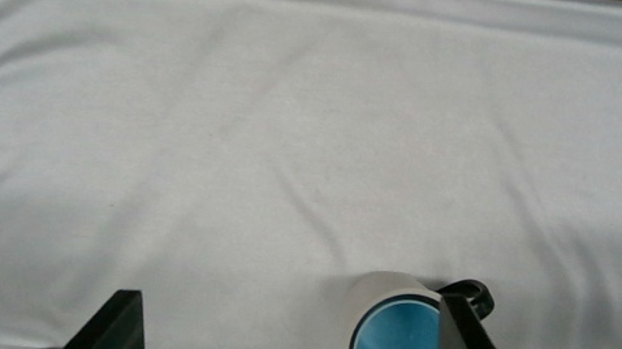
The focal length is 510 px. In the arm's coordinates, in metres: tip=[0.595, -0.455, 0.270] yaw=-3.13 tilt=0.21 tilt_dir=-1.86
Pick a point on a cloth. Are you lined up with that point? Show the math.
Cloth: pixel (225, 130)
Spot straight below the gripper: (293, 236)
Gap right in the picture ≈ -0.058 m
Gap up in the picture ≈ 0.092 m
Picture right, in the arm's axes = (cos(yaw), sin(yaw)) = (cos(-3.13), sin(-3.13)) = (-1.000, -0.012)
Picture up, in the arm's axes = (-sin(yaw), cos(yaw)) = (0.012, -1.000)
Move = gap right · picture right + gap up · picture up = -0.058 · (-1.000, -0.012) + 0.092 · (0.012, -1.000) = (0.059, -0.091) m
Goal = tip + move = (0.595, -0.455) + (0.059, -0.091) = (0.654, -0.546) m
Length of the move = √(0.059² + (-0.091)²) = 0.108 m
Lined up (within 0.02 m)? 0.108 ≥ 0.02, so no
